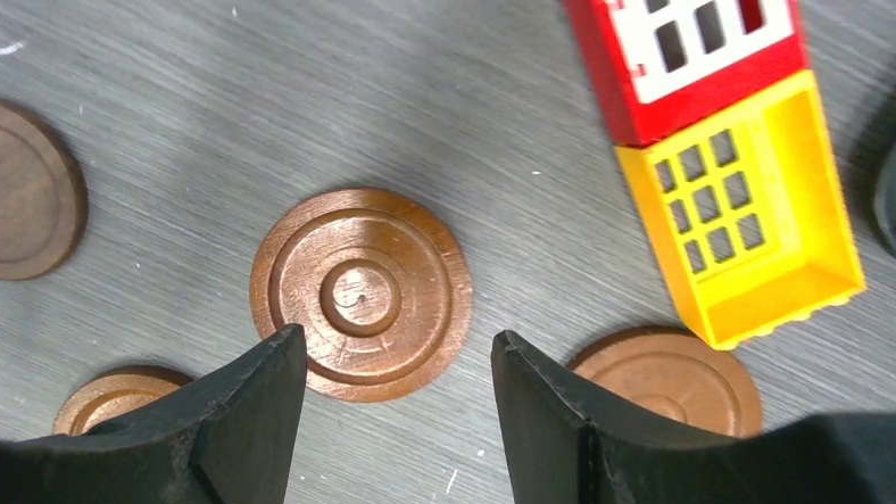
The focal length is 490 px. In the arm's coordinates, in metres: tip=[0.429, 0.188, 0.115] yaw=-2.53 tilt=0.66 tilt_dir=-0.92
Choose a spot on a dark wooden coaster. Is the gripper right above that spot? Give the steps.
Dark wooden coaster: at (653, 364)
Spot straight below the gripper: (407, 275)
Offset right in the picture ≈ 0.122 m
Offset up in the picture ≈ -0.045 m
Picture right, in the arm's axes = (cos(yaw), sin(yaw)) = (cos(-2.53), sin(-2.53)) = (-0.819, -0.574)
Picture up, in the arm's axes = (-sin(yaw), cos(yaw)) = (0.574, -0.819)
Move = offset right × picture right + offset up × picture up = 0.122 × (-0.819, -0.574) + (-0.045) × (0.574, -0.819) = (-0.126, -0.033) m
Target = tip + move = (0.429, 0.188) + (-0.126, -0.033) = (0.303, 0.155) m
Length of the move = √((-0.126)² + (-0.033)²) = 0.130 m
Lined up (within 0.02 m)? 0.130 ≥ 0.02, so no
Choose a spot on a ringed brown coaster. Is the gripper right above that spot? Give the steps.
Ringed brown coaster: at (358, 275)
Spot straight below the gripper: (407, 275)
Offset right in the picture ≈ -0.024 m
Offset up in the picture ≈ -0.001 m
Picture right, in the arm's axes = (cos(yaw), sin(yaw)) = (cos(-2.53), sin(-2.53)) = (-0.819, -0.574)
Picture up, in the arm's axes = (-sin(yaw), cos(yaw)) = (0.574, -0.819)
Move = offset right × picture right + offset up × picture up = -0.024 × (-0.819, -0.574) + (-0.001) × (0.574, -0.819) = (0.019, 0.015) m
Target = tip + move = (0.429, 0.188) + (0.019, 0.015) = (0.448, 0.203) m
Length of the move = √(0.019² + 0.015²) = 0.024 m
Lined up (within 0.02 m)? 0.024 ≥ 0.02, so no
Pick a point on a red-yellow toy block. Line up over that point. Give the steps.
Red-yellow toy block: at (737, 192)
Spot straight below the gripper: (407, 275)
Offset right in the picture ≈ 0.153 m
Offset up in the picture ≈ 0.039 m
Picture right, in the arm's axes = (cos(yaw), sin(yaw)) = (cos(-2.53), sin(-2.53)) = (-0.819, -0.574)
Picture up, in the arm's axes = (-sin(yaw), cos(yaw)) = (0.574, -0.819)
Move = offset right × picture right + offset up × picture up = 0.153 × (-0.819, -0.574) + 0.039 × (0.574, -0.819) = (-0.103, -0.120) m
Target = tip + move = (0.429, 0.188) + (-0.103, -0.120) = (0.326, 0.068) m
Length of the move = √((-0.103)² + (-0.120)²) = 0.158 m
Lined up to begin with (within 0.02 m)? 0.158 ≥ 0.02, so no
